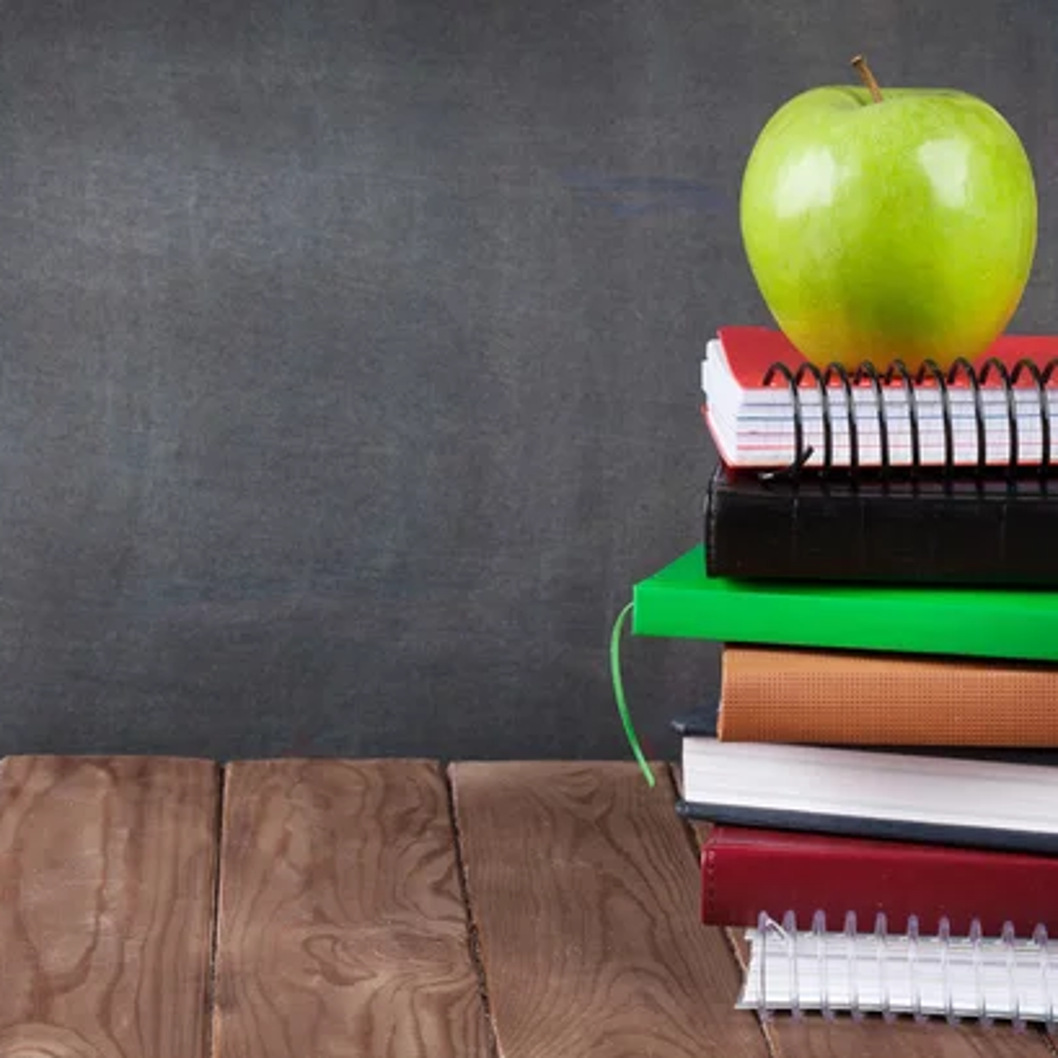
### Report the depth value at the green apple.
83.7 cm.

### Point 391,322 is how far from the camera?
108.4 cm.

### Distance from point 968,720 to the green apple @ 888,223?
12.8 cm.

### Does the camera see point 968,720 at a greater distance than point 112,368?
No.

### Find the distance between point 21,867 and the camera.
94.1 cm.

